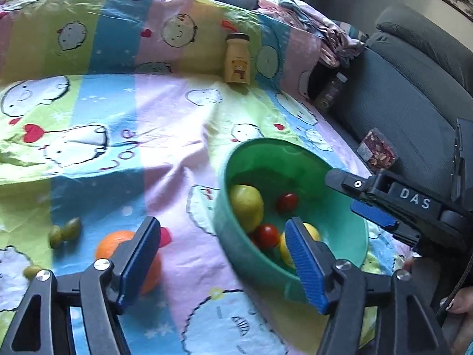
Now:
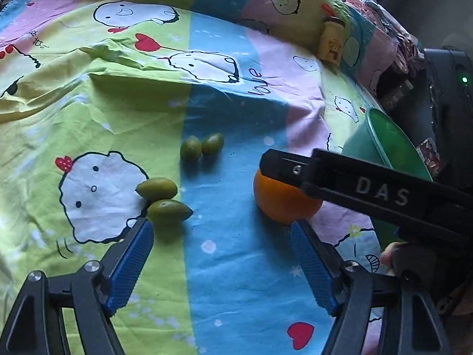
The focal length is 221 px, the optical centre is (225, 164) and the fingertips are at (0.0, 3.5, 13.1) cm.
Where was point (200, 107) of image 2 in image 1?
[59, 197]
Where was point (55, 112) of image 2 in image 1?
out of view
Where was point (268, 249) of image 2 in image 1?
[122, 315]
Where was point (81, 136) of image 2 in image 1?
out of view
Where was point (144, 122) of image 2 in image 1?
[25, 218]
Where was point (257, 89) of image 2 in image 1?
[120, 157]
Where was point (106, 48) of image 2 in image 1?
out of view
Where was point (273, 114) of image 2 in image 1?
[128, 184]
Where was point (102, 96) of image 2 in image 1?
out of view
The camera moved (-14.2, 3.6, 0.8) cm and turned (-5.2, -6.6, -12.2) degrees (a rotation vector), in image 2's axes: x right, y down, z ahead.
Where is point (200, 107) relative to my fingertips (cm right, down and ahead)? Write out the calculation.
Match in image 1: (59, 197)
Lens distortion: too large to triangulate
Depth by eye ≈ 21.0 cm
Right of the camera ≈ -2.5 cm
Down from the camera ≈ -5.6 cm
Offset = (right, down, depth) - fingertips = (-2.5, -5.6, 21.0) - (0.0, 3.5, 13.1) = (-2.5, -9.1, 7.9) cm
Would closing now pinch that exact spot? no
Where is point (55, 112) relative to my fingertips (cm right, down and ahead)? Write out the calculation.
Match in image 1: out of view, so can't triangulate
Depth by eye ≈ 14.3 cm
Right of the camera ≈ -14.5 cm
Down from the camera ≈ -4.4 cm
Offset = (right, down, depth) - fingertips = (-14.5, -4.4, 14.3) - (0.0, 3.5, 13.1) = (-14.5, -7.9, 1.2) cm
Would closing now pinch that exact spot? no
